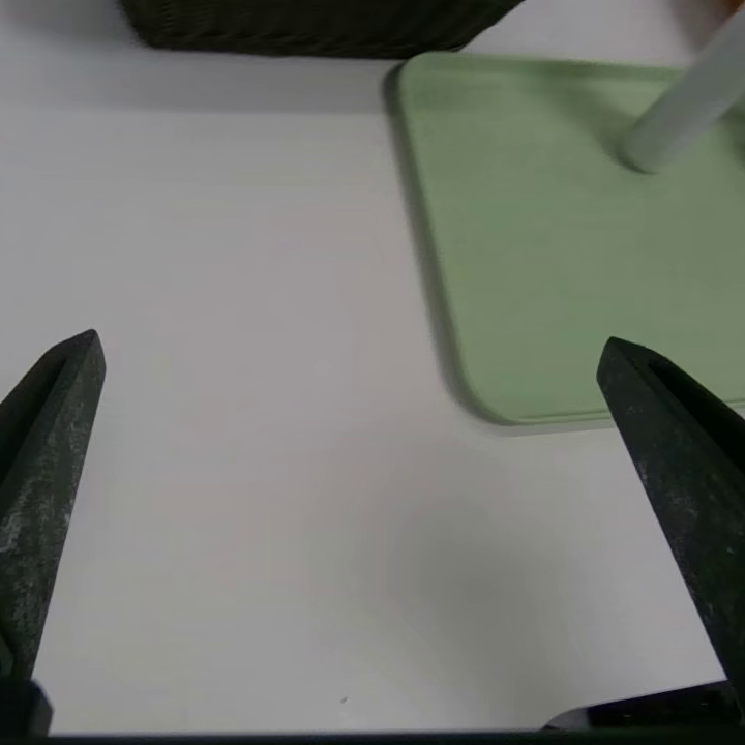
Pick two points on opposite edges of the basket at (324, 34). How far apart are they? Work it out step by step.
Physical size ≈ 22.5 cm
Edges: (135, 29), (484, 29)
Size in pixels = 484 - 135 = 349 px
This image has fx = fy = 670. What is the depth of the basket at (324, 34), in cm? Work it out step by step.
Depth = focal length · physical size / size in pixels = 670 · 22.5 / 349 = 43.2 cm
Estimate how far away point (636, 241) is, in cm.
44.0
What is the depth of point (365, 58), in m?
0.458
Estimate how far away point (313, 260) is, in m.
0.390
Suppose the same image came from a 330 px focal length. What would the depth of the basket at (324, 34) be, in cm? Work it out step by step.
Depth = focal length · physical size / size in pixels = 330 · 22.5 / 349 = 21.3 cm
